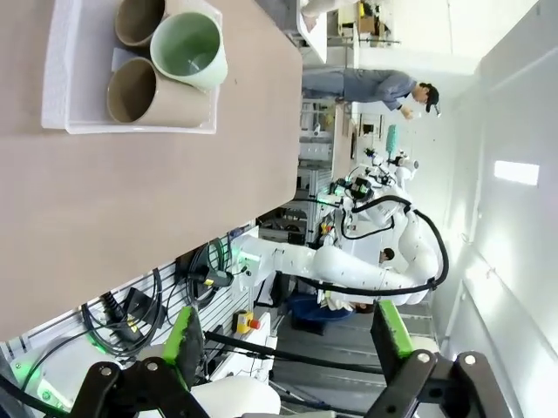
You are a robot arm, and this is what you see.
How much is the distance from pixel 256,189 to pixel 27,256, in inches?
roughly 26.0 inches
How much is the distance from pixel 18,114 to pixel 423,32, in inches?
roughly 177.9 inches
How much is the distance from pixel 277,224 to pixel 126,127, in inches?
roughly 94.5 inches
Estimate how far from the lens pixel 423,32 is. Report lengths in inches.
roughly 135.1 inches
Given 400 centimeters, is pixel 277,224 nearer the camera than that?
yep
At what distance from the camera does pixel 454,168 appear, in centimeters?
roughly 436.6 centimeters
